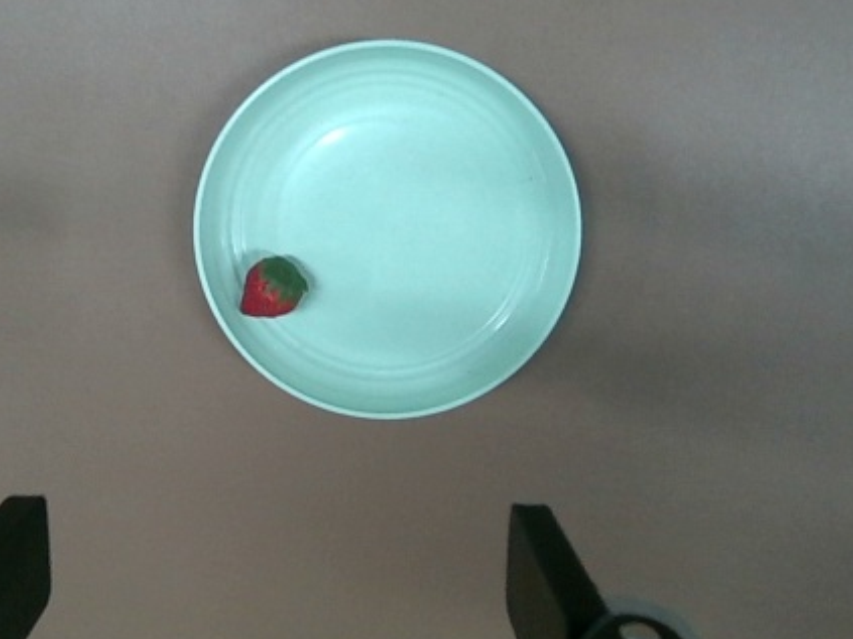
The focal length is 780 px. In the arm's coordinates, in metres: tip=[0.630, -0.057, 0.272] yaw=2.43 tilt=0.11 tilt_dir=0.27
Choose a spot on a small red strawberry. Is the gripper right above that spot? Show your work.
Small red strawberry: pixel (275, 289)
Where the gripper would land: (340, 278)
Gap right in the image ≈ -0.033 m
Gap up in the image ≈ 0.000 m
Image right, in the arm's axes = (cos(yaw), sin(yaw)) = (cos(2.43), sin(2.43)) = (-0.757, 0.653)
Image up, in the arm's axes = (-sin(yaw), cos(yaw)) = (-0.653, -0.757)
Move = gap right · image right + gap up · image up = -0.033 · (-0.757, 0.653) + 0.000 · (-0.653, -0.757) = (0.025, -0.022) m
New position = tip + move = (0.630, -0.057) + (0.025, -0.022) = (0.655, -0.079) m
Length of the move = √(0.025² + (-0.022)²) = 0.033 m
Lined up (within 0.02 m)? 0.033 ≥ 0.02, so no
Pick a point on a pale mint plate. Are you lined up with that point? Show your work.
Pale mint plate: pixel (388, 164)
Where the gripper would land: (340, 278)
Gap right in the image ≈ 0.027 m
Gap up in the image ≈ 0.062 m
Image right, in the arm's axes = (cos(yaw), sin(yaw)) = (cos(2.43), sin(2.43)) = (-0.757, 0.653)
Image up, in the arm's axes = (-sin(yaw), cos(yaw)) = (-0.653, -0.757)
Move = gap right · image right + gap up · image up = 0.027 · (-0.757, 0.653) + 0.062 · (-0.653, -0.757) = (-0.061, -0.029) m
New position = tip + move = (0.630, -0.057) + (-0.061, -0.029) = (0.569, -0.086) m
Length of the move = √((-0.061)² + (-0.029)²) = 0.068 m
Lined up (within 0.02 m)? 0.068 ≥ 0.02, so no
